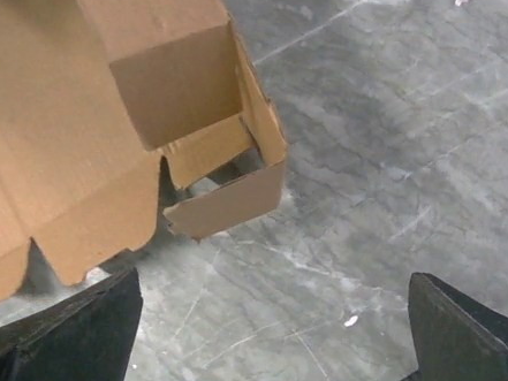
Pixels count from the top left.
- fingers to the box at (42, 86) forward along the gripper's axis: 169 mm.
- the box lateral offset from the gripper axis: Left: 144 mm.
